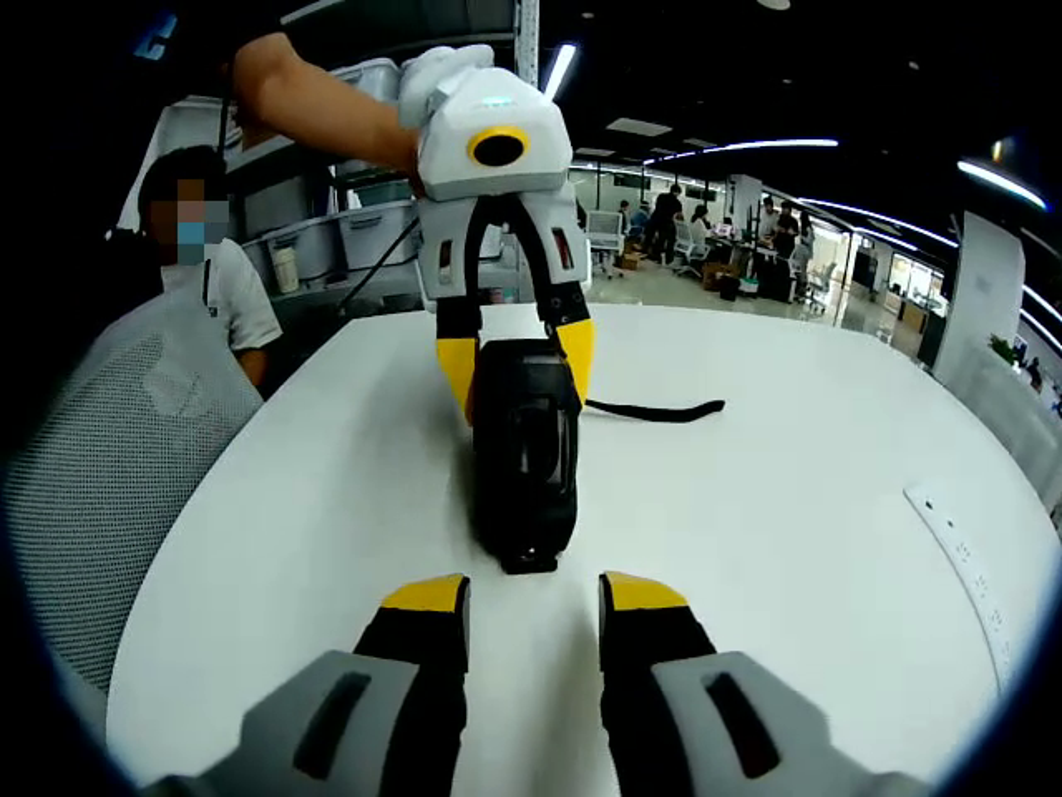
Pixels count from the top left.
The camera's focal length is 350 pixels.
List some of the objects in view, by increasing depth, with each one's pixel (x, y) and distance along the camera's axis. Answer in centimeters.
- gray plastic storage bin: [258, 251]; 98.5 cm
- gray plastic storage bin: [314, 243]; 100.3 cm
- gray plastic storage bin: [365, 234]; 103.8 cm
- white office chair: [606, 241]; 373.5 cm
- white office chair: [818, 284]; 380.2 cm
- white office chair: [684, 244]; 427.7 cm

